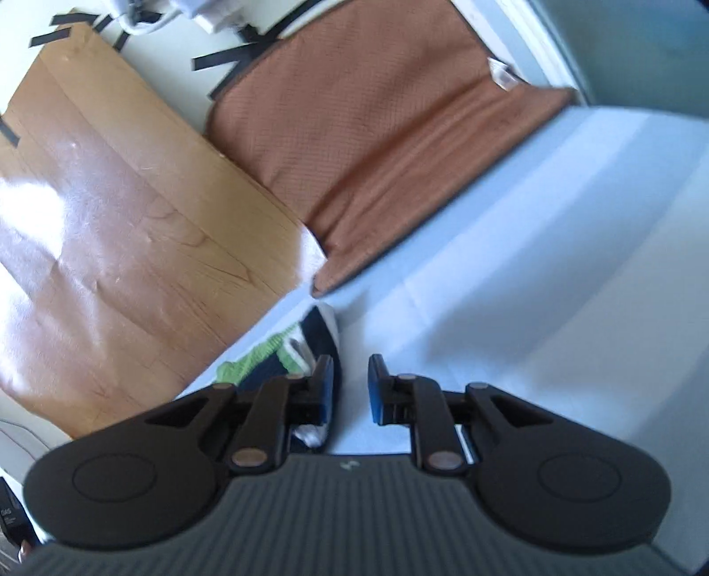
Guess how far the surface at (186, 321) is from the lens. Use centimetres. Looks like 45.7 cm.
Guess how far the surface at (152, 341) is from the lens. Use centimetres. Looks like 46.1 cm.
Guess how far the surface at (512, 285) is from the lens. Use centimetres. Looks like 15.8 cm.
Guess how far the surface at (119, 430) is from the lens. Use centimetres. Looks like 5.5 cm.
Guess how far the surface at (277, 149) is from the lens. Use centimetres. Looks like 36.7 cm.
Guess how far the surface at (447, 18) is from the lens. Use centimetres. Looks like 32.4 cm.
